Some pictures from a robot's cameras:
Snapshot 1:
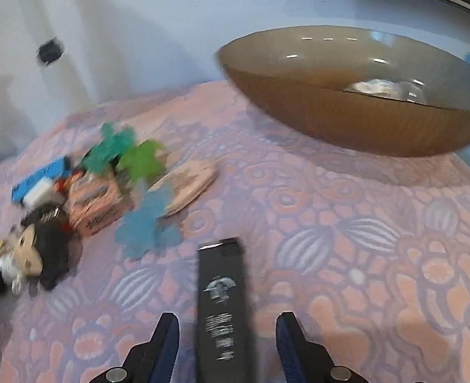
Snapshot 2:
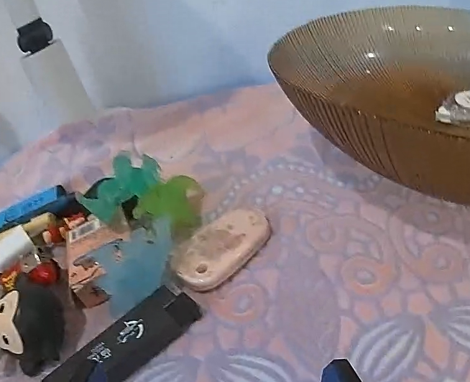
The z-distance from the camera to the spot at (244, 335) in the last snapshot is 15.8 cm.
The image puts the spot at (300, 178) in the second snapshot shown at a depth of 23.9 cm.
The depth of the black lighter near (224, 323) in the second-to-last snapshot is 11.2 cm.
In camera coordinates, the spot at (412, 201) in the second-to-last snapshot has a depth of 15.8 cm.
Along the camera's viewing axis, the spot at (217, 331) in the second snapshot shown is 16.3 cm out.
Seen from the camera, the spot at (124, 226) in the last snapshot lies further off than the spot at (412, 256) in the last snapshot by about 4.1 cm.
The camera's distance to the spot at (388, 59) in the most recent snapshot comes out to 29.2 cm.
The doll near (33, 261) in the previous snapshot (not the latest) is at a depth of 14.1 cm.
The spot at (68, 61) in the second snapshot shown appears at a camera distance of 34.2 cm.
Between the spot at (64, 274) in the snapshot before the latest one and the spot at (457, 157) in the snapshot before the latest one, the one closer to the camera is the spot at (64, 274) in the snapshot before the latest one.
